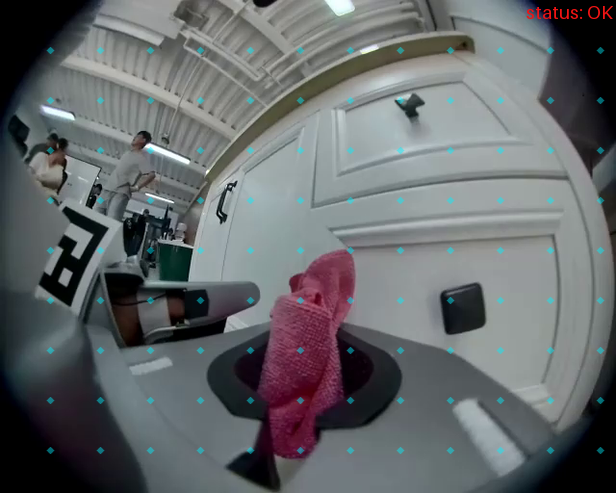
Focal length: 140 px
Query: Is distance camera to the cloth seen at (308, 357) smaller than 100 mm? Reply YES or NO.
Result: YES
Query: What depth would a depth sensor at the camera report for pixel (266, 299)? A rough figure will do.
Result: I'd estimate 188 mm.
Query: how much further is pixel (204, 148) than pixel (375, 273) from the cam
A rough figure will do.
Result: By about 2199 mm.
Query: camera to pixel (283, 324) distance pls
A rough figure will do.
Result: Around 72 mm.
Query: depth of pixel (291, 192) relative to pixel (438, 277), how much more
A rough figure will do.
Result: Pixel (291, 192) is farther by 119 mm.
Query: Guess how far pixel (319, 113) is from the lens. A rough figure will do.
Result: Somewhere near 210 mm.
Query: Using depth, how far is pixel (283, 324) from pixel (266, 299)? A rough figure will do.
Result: I get 128 mm.
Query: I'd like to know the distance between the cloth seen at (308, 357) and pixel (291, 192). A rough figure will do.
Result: About 197 mm.
